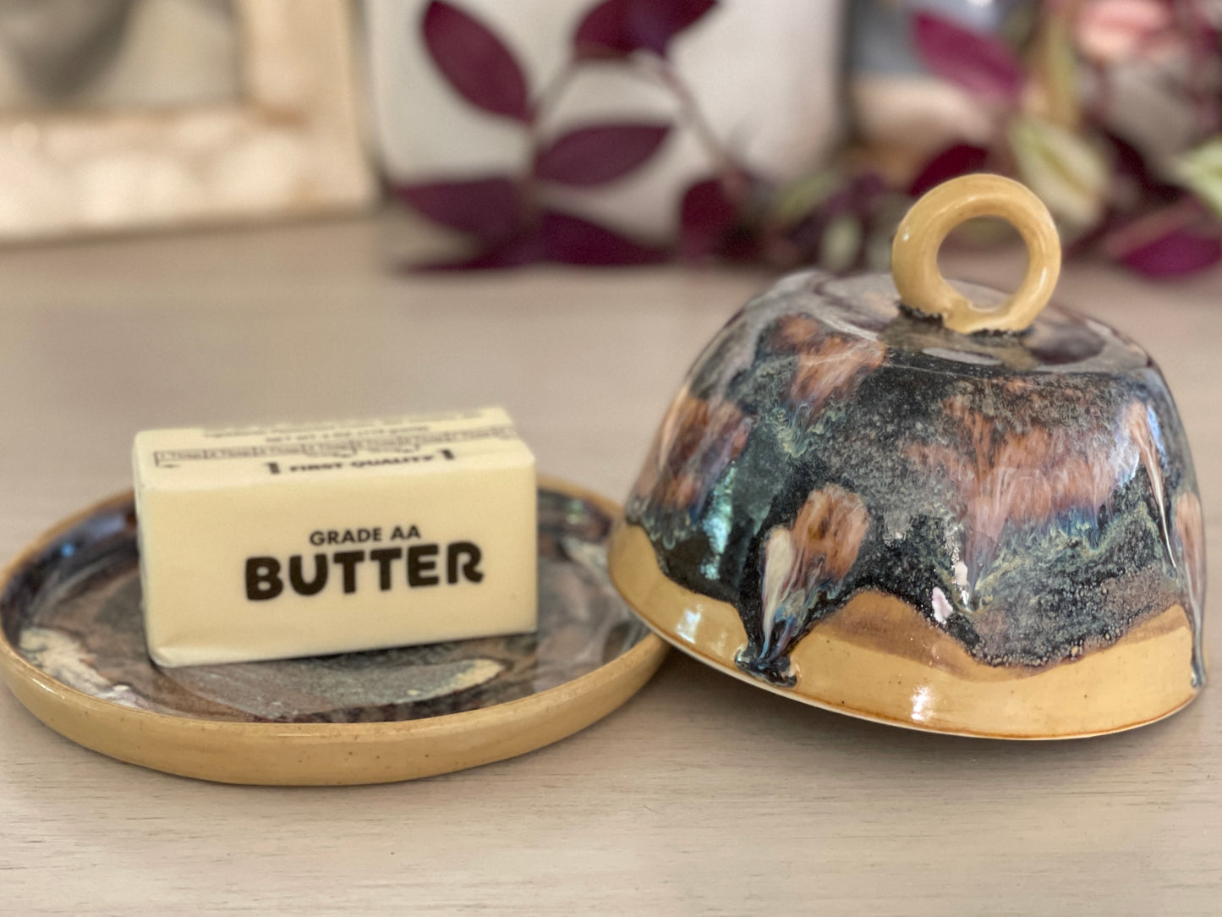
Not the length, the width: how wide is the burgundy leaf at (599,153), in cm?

1.9 cm

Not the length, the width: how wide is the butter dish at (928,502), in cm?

10.7 cm

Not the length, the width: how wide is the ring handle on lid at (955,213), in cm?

3.4 cm

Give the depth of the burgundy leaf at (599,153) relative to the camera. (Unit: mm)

700 mm

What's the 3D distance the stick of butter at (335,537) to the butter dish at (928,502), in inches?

4.7 in

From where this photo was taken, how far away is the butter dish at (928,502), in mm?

375 mm

